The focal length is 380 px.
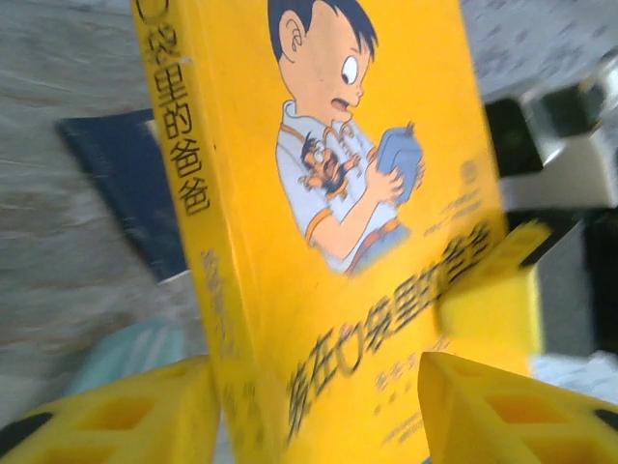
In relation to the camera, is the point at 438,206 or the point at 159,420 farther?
the point at 438,206

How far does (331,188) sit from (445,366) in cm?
5.8

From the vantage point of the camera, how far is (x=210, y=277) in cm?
9.0

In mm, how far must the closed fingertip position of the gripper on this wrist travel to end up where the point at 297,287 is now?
22

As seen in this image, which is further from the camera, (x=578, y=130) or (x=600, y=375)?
(x=600, y=375)

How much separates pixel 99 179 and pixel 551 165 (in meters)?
0.36

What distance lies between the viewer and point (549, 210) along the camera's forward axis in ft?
0.52

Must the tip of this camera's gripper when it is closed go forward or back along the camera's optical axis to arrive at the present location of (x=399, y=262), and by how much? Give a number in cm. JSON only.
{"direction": "forward", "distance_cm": 3.4}

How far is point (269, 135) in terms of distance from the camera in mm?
101

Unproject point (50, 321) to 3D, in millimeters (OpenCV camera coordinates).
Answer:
(-192, 67, 282)

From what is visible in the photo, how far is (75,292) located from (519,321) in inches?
12.34

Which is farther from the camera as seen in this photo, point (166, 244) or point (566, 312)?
point (166, 244)

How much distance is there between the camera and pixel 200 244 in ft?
0.29

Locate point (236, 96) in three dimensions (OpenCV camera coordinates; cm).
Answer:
(-1.8, -3.4, 9.5)

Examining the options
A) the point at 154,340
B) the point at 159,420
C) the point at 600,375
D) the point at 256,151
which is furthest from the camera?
the point at 600,375

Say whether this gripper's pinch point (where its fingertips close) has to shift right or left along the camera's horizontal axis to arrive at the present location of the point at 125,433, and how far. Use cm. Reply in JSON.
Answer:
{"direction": "left", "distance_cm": 3.1}

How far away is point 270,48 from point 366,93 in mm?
37

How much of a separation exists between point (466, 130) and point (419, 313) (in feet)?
0.25

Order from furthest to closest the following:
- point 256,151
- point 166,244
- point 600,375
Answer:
point 600,375 > point 166,244 > point 256,151

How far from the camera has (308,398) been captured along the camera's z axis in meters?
0.10

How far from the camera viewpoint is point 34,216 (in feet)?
1.02

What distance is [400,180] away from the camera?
13.1 cm

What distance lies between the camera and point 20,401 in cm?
24.8

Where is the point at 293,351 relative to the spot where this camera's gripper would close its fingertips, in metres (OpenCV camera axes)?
(-0.006, -0.003, 0.008)

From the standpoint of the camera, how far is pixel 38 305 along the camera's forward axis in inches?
11.07

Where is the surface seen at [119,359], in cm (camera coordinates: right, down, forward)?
(-12.9, 8.7, 25.8)

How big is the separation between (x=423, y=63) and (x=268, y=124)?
7.5cm
